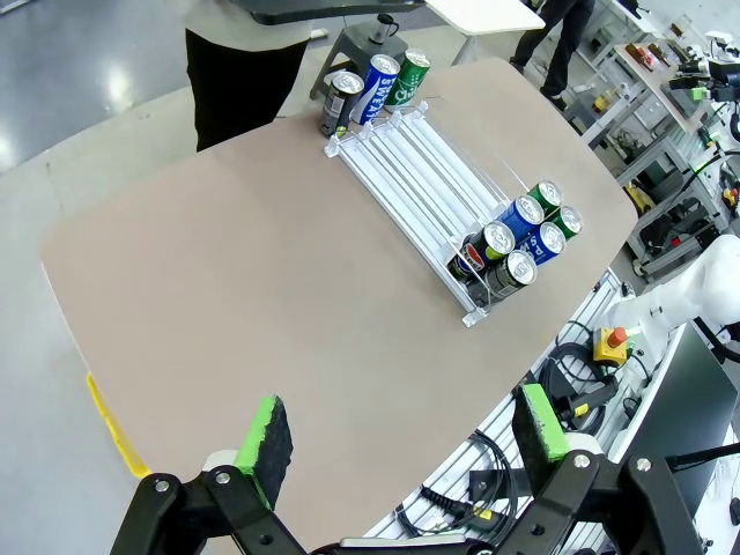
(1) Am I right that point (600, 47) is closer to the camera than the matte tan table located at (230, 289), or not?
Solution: nope
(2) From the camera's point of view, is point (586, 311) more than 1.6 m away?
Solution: nope
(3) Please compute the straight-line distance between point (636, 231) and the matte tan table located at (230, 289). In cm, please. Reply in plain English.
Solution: Straight-line distance, point (636, 231) to the matte tan table located at (230, 289): 248.1 cm.
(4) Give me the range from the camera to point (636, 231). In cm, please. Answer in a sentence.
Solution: Point (636, 231) sits 219.9 cm from the camera.
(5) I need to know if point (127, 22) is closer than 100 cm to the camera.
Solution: nope
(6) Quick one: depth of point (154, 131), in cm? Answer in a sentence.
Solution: Along the camera's viewing axis, point (154, 131) is 158.8 cm out.
